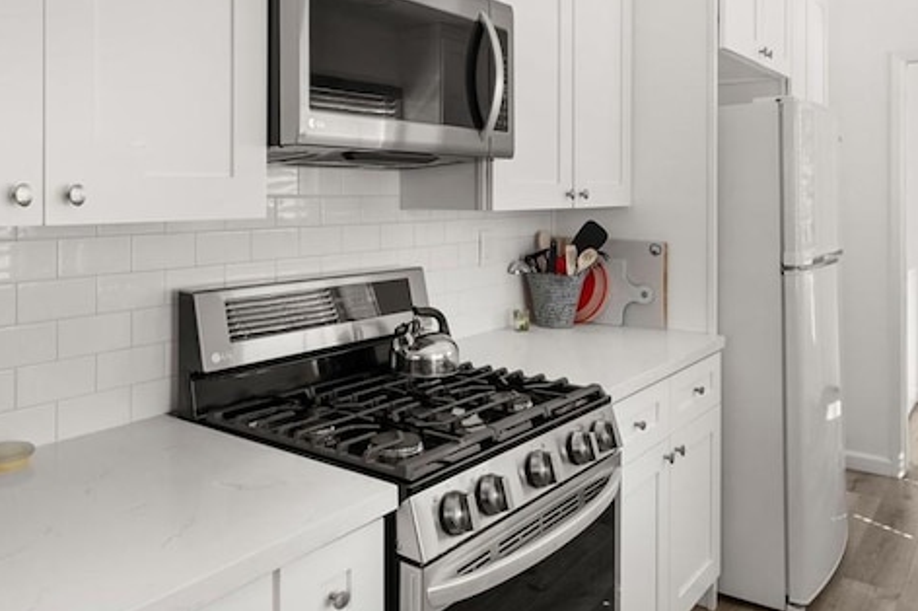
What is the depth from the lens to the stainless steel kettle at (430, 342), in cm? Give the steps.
Opposite edges: (425, 306), (426, 378)
Physical size across the view ≈ 18.4 cm
Apparent size = sqrt((426 - 425)^2 + (378 - 306)^2) = 72 px
Focal length ≈ 810 px
Depth = focal length * physical size / apparent size = 810 * 18.4 / 72 = 207.0 cm
